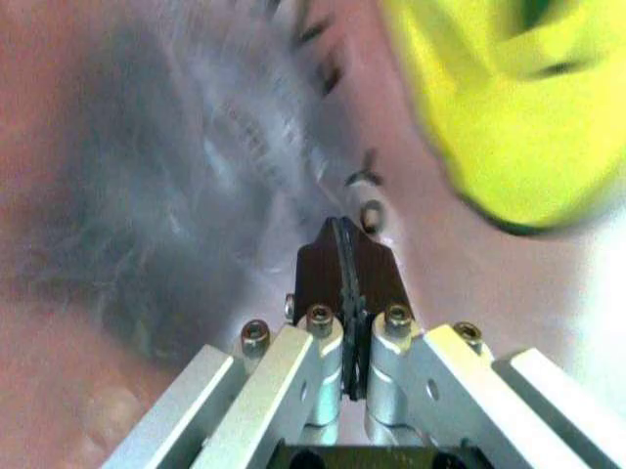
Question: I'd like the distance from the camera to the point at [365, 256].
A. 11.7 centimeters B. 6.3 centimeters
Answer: A

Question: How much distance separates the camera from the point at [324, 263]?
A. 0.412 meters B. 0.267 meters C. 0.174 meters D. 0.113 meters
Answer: D

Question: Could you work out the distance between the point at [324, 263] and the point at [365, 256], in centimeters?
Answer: 1.6 centimeters

